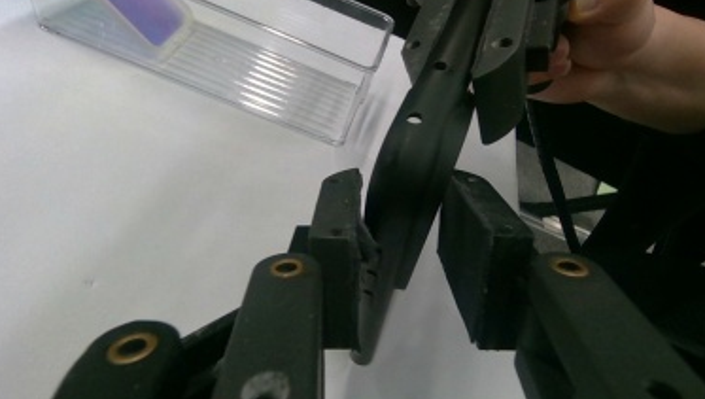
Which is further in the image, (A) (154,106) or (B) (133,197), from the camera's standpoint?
(A) (154,106)

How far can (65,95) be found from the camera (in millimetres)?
277

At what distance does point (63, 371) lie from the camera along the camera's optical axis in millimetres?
179

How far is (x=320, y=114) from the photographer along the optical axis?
13.66 inches

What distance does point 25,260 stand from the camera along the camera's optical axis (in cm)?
20.4

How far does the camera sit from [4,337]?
18.1 cm

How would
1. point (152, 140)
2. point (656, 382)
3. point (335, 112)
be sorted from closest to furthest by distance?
1. point (656, 382)
2. point (152, 140)
3. point (335, 112)

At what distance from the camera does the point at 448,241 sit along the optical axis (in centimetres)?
9.4

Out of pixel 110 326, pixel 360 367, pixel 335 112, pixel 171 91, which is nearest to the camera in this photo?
pixel 110 326

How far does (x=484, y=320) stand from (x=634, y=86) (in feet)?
0.795

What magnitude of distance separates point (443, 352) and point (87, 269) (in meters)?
0.199

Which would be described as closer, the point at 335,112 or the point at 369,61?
the point at 335,112

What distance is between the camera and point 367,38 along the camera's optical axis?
45.6 centimetres

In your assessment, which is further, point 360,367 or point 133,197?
point 133,197

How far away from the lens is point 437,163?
90 mm

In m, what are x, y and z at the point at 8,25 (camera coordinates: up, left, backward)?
(0.127, 0.252, -0.302)

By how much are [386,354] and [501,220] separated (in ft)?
0.562

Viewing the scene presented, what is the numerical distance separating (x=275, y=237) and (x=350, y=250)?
0.614 feet

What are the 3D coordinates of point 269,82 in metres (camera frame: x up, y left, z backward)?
(0.101, 0.071, -0.355)

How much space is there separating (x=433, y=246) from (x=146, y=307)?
0.602ft

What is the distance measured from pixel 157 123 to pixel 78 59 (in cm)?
8.4

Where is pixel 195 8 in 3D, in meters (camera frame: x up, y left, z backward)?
(0.181, 0.149, -0.389)

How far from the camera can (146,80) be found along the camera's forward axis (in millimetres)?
310
